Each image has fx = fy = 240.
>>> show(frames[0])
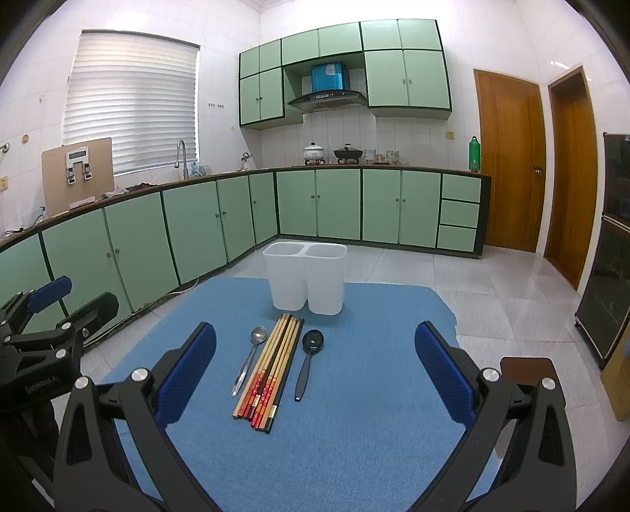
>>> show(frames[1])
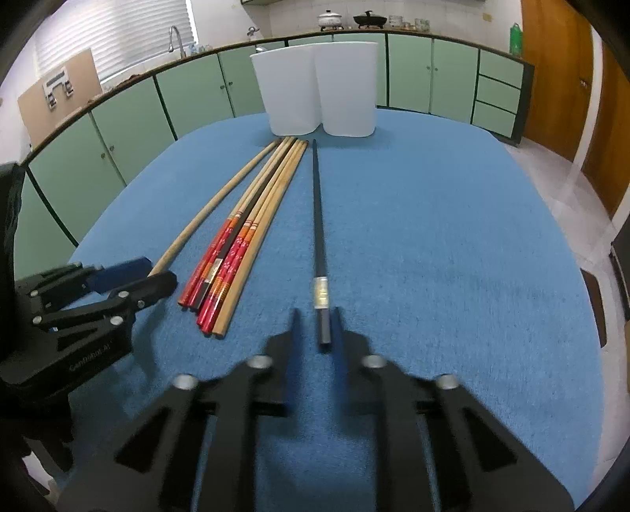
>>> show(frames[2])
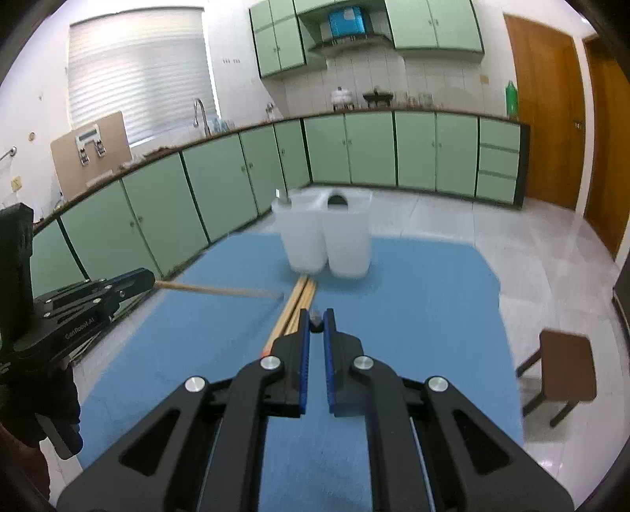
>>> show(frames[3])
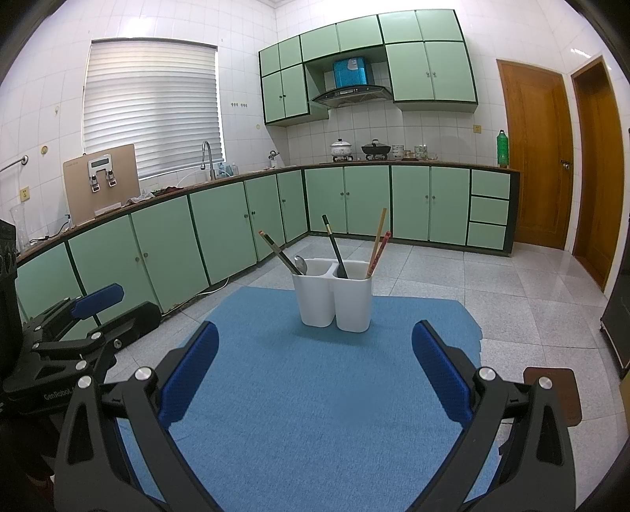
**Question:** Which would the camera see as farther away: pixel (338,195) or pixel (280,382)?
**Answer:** pixel (338,195)

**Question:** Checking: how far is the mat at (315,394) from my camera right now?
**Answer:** 0.32 meters

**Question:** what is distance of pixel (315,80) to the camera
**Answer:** 2.16 meters

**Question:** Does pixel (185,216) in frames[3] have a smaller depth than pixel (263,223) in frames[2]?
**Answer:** yes

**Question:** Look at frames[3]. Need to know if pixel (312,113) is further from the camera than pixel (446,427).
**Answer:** yes

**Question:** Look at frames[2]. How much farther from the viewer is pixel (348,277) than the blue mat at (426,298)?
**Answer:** 0.06 meters

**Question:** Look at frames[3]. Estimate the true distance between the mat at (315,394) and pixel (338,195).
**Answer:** 2.16 meters

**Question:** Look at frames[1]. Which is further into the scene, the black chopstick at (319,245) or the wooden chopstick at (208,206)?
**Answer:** the wooden chopstick

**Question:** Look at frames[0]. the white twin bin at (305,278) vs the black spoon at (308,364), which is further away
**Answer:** the white twin bin

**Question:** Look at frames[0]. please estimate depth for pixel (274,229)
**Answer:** 2.52 meters

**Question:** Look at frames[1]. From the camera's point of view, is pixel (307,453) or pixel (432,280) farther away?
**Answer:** pixel (432,280)

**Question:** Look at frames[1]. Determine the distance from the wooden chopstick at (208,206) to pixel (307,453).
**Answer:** 0.21 meters

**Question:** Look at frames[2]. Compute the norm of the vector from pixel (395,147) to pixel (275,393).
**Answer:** 2.14 meters

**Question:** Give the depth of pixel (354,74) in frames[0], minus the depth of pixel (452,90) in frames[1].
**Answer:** 0.79 meters

